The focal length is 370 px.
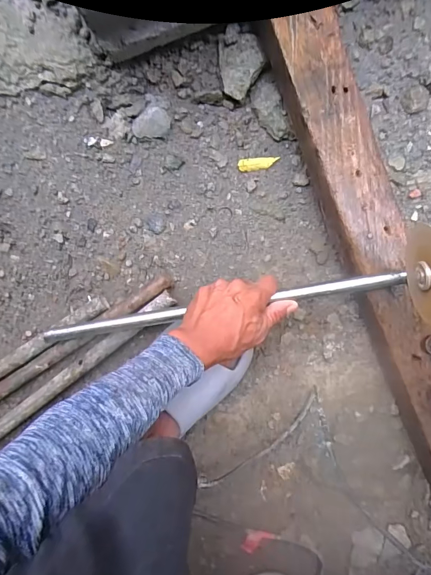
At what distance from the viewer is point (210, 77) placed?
496 millimetres

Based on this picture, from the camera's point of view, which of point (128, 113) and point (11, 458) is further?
point (128, 113)

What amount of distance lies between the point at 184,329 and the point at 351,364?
0.261 m

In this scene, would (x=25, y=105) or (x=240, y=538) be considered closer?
(x=25, y=105)

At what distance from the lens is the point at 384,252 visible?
0.463 metres

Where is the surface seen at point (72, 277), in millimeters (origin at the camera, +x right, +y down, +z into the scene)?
(-198, -14, 519)

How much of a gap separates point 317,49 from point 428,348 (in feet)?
1.268

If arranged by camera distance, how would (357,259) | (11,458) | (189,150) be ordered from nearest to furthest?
(11,458) < (357,259) < (189,150)

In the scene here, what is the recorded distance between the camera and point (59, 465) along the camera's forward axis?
27.6cm

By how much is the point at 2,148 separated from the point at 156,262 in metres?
0.248

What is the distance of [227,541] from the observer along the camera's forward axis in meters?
0.536

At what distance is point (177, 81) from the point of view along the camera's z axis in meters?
0.493

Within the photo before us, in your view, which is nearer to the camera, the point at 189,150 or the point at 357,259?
the point at 357,259

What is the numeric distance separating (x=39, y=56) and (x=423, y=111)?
1.667 feet

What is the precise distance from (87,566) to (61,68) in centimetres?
52.3

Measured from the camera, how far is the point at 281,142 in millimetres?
509

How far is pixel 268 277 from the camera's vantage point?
0.457 m

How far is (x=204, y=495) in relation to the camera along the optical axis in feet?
1.763

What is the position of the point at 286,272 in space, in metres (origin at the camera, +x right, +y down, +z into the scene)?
(0.101, -0.021, 0.530)

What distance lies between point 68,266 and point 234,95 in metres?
0.320

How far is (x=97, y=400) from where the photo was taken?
325 millimetres

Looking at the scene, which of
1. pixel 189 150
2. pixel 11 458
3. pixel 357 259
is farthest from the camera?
pixel 189 150

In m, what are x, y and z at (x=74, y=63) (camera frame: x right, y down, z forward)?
(-0.178, -0.283, 0.474)
